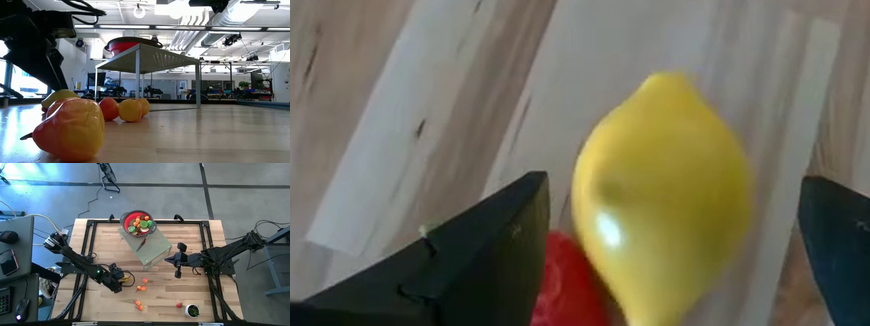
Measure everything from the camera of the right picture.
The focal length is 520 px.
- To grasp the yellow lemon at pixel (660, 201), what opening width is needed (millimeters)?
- About 44 mm
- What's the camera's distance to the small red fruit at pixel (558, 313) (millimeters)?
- About 120 mm
